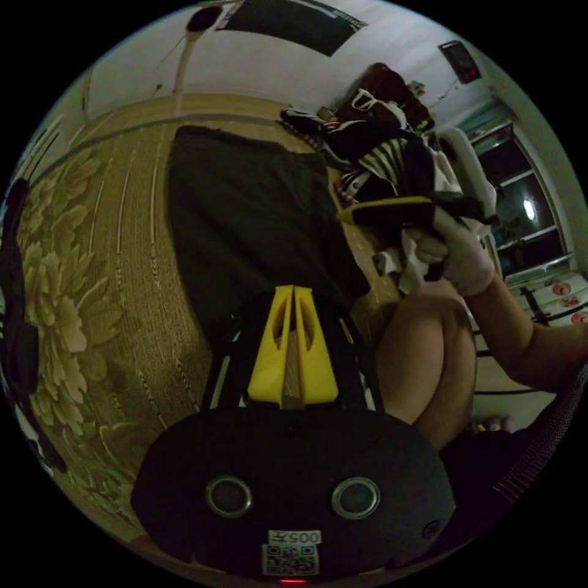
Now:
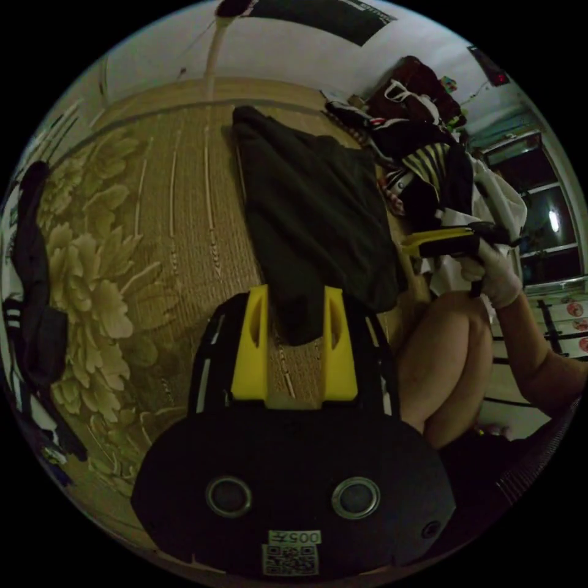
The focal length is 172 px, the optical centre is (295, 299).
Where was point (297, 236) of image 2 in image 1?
[234, 243]
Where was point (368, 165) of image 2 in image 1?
[319, 168]
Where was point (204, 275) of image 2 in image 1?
[144, 289]
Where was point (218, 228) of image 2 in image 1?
[158, 242]
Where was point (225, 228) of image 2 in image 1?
[165, 241]
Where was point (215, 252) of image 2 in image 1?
[155, 265]
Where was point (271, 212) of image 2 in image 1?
[209, 221]
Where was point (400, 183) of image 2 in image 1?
[355, 183]
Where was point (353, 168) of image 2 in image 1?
[301, 171]
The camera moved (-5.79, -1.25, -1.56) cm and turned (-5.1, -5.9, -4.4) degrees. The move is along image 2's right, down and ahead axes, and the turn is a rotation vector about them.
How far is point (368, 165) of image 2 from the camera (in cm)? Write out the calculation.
In image 1: (319, 168)
Lens distortion: too large to triangulate
Depth by eye ~ 29.2 cm
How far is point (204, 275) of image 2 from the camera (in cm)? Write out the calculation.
In image 1: (144, 289)
Lens distortion: too large to triangulate
Depth by eye ~ 20.5 cm
